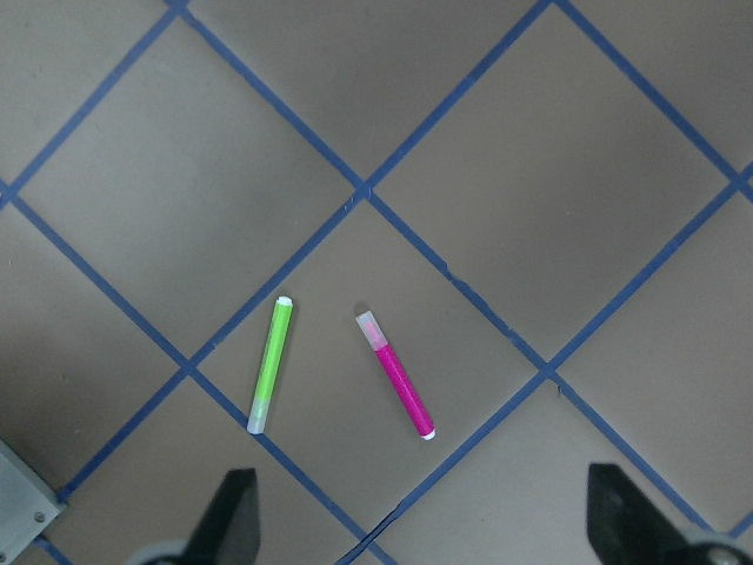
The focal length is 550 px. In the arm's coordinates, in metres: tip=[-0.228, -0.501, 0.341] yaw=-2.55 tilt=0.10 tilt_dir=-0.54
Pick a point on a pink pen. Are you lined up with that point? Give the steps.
Pink pen: pixel (398, 374)
Going straight down, the gripper lands at: (410, 337)
Gap right in the image ≈ -0.013 m
Gap up in the image ≈ -0.034 m
Image right, in the arm's axes = (cos(yaw), sin(yaw)) = (cos(-2.55), sin(-2.55)) = (-0.830, -0.558)
Image up, in the arm's axes = (-sin(yaw), cos(yaw)) = (0.558, -0.830)
Move = gap right × image right + gap up × image up = -0.013 × (-0.830, -0.558) + (-0.034) × (0.558, -0.830) = (-0.008, 0.035) m
New position = tip + move = (-0.228, -0.501) + (-0.008, 0.035) = (-0.236, -0.466) m
Distance to move = √((-0.008)² + 0.035²) = 0.036 m
Lined up (within 0.02 m)? 0.036 ≥ 0.02, so no
